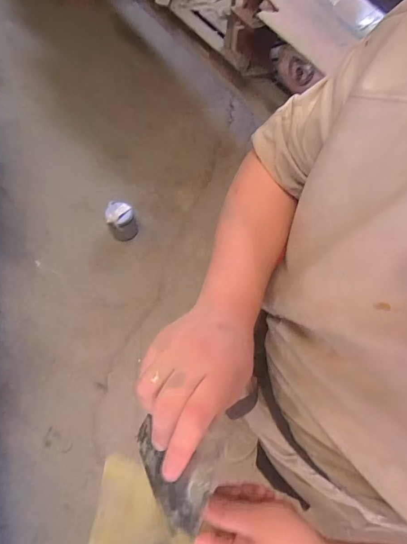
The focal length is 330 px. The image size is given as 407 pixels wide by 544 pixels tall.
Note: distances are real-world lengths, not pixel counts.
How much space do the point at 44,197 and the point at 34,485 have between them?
1.37m

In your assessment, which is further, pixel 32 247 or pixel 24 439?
pixel 32 247

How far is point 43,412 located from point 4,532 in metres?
0.40

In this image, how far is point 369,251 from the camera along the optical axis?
25.4 cm

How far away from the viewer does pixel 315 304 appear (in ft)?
1.00

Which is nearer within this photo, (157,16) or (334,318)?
(334,318)

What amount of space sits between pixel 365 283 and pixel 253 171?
21.1 cm

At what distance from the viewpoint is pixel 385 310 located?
0.25m

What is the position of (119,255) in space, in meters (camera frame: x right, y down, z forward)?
(-0.435, -0.085, 1.714)

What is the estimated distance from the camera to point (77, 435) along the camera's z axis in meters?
1.37

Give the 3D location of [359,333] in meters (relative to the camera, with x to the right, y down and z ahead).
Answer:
(0.125, 0.049, 0.264)

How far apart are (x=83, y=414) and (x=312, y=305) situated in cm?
136.5

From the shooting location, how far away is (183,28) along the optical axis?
1.55 metres

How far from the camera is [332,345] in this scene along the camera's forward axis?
1.024 ft

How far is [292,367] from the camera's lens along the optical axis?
36.2 centimetres

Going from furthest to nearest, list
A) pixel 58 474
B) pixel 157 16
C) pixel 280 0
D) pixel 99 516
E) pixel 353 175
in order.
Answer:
pixel 157 16, pixel 58 474, pixel 280 0, pixel 99 516, pixel 353 175

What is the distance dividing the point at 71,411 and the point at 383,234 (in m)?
1.48

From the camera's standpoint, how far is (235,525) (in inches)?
11.77

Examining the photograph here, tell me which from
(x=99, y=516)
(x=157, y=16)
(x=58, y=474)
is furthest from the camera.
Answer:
(x=157, y=16)

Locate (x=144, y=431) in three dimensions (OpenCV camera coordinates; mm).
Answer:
(-55, 148, 310)

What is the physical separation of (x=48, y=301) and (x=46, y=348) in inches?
8.78

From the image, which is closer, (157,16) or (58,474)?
(58,474)

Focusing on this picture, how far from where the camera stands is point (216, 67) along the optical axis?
147.1 cm
